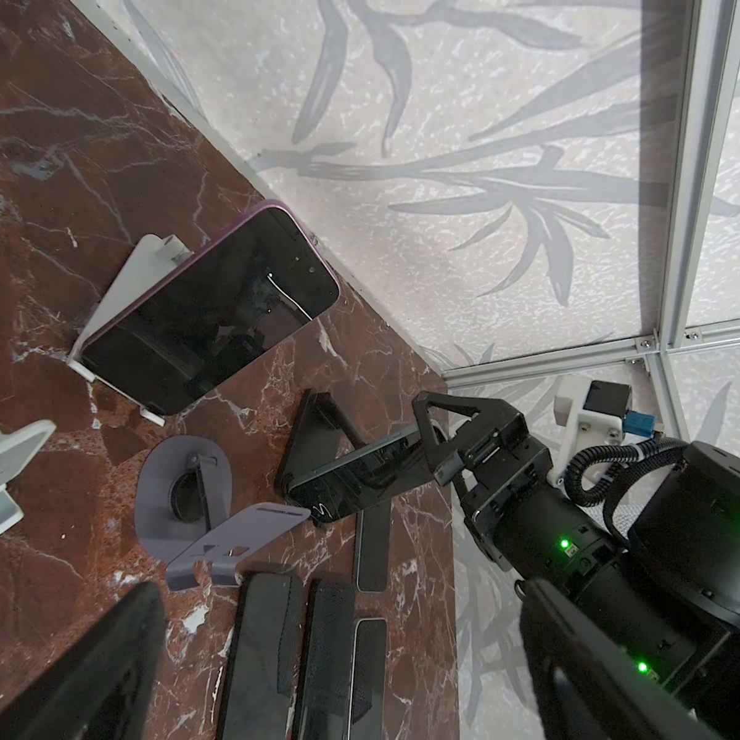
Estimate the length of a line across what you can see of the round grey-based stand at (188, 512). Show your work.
Physical size ≈ 8.9 cm
Edge pixels: (139, 478), (247, 555)
Size in pixels = √((247 − 139)² + (555 − 478)²) = 133 px
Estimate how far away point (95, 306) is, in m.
0.272
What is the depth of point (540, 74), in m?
0.365
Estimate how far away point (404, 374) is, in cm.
68.5
